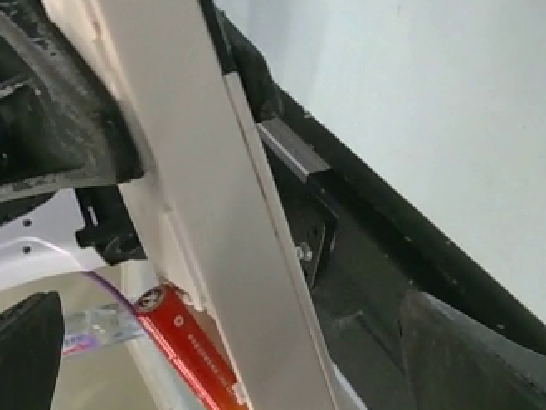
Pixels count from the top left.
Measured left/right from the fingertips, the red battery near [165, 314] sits 1.4 cm left.
